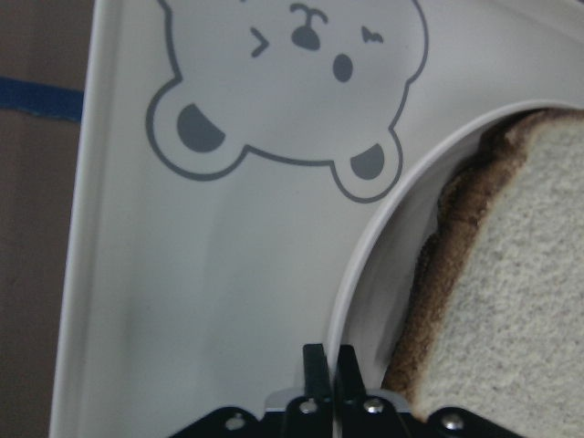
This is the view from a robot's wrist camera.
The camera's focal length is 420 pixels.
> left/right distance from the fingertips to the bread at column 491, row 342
right: 63 millimetres
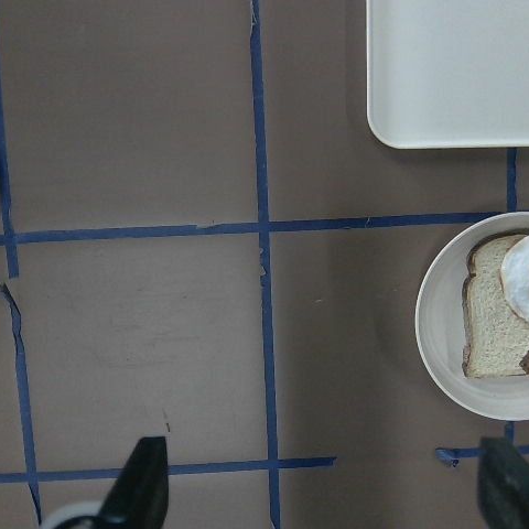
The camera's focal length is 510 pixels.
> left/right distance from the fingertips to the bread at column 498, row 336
right: 194 millimetres
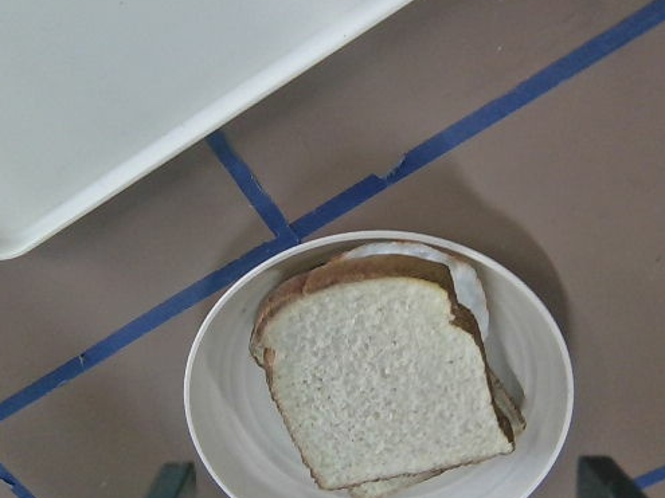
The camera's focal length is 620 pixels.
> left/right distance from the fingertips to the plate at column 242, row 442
left: 65 millimetres
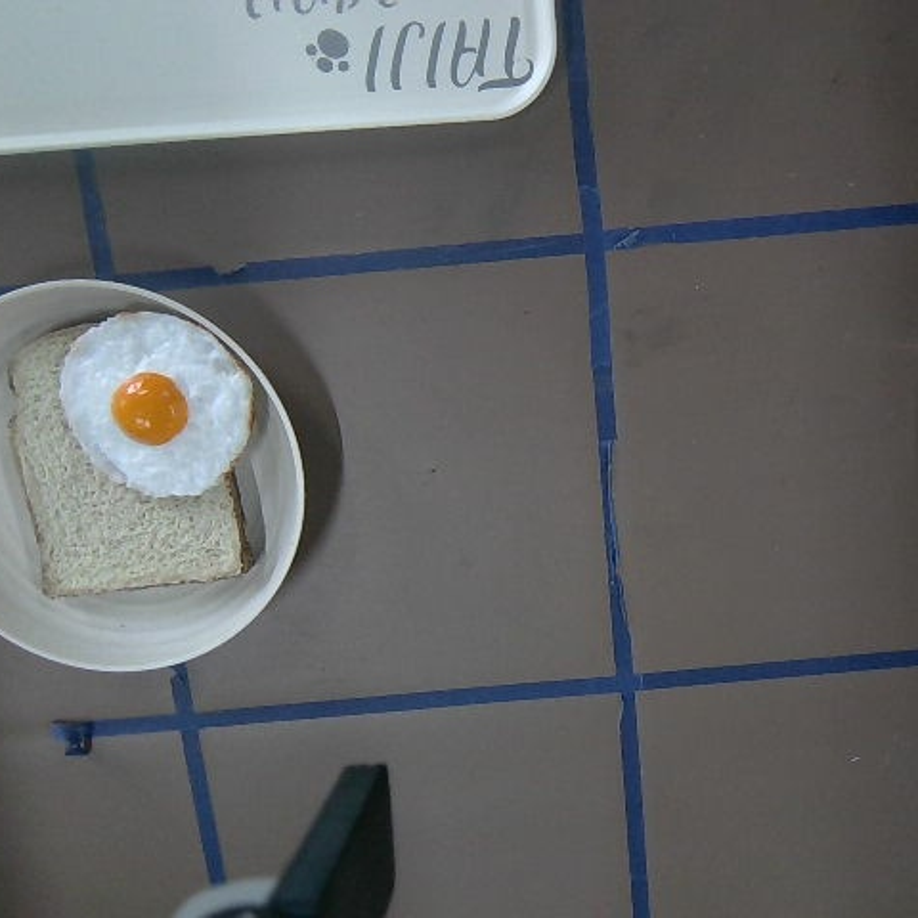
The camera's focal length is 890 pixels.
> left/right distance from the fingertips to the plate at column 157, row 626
left: 241 millimetres
